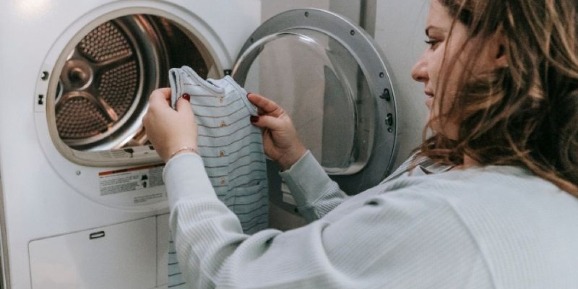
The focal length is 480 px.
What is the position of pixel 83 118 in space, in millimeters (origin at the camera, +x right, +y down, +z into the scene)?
(-518, -65, 1221)

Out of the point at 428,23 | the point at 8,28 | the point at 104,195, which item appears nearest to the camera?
the point at 428,23

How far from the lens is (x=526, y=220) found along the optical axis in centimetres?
50

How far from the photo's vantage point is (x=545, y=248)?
1.64 ft

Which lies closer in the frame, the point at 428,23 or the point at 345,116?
the point at 428,23

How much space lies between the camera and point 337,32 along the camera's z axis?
105cm

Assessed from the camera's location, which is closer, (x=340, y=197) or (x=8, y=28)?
(x=8, y=28)

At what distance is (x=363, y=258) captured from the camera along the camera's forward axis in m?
0.52

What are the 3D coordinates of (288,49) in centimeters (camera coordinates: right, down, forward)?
(0, -22, 112)

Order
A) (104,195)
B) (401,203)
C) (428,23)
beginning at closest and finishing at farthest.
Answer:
(401,203)
(428,23)
(104,195)

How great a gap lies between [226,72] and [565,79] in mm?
811

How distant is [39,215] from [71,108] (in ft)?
1.09

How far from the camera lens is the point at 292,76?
3.78 feet

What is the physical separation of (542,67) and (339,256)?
31 centimetres

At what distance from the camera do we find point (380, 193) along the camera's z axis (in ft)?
2.10

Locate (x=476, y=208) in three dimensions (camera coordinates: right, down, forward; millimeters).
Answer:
(193, 66, 500)

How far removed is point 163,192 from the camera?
115 centimetres

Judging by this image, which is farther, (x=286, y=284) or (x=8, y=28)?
(x=8, y=28)

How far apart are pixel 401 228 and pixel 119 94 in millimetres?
980

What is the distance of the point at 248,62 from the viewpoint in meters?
1.15

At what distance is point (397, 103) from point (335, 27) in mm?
212

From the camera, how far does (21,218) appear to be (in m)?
0.95

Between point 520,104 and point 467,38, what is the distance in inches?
3.8
